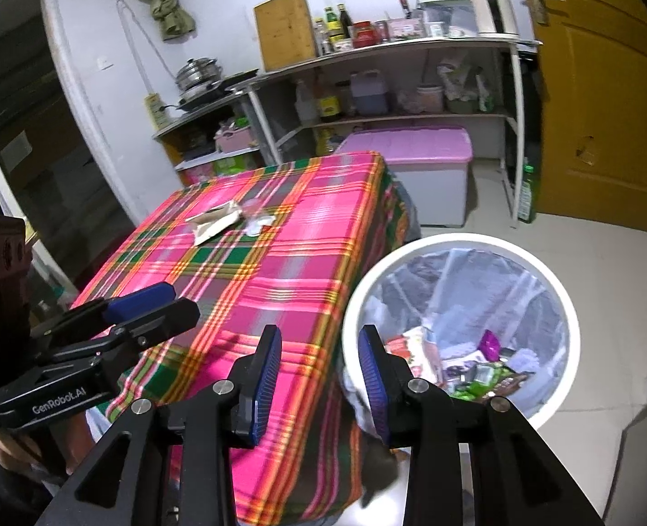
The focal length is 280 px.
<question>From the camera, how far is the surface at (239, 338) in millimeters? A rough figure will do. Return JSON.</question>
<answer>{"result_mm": 255}</answer>
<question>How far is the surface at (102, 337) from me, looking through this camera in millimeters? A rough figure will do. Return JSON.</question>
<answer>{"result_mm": 99}</answer>
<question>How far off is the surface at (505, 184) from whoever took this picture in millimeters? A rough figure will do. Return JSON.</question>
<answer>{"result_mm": 1064}</answer>
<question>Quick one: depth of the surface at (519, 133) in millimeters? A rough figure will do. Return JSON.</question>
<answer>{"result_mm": 682}</answer>
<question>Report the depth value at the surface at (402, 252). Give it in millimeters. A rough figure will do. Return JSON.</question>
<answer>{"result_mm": 312}</answer>
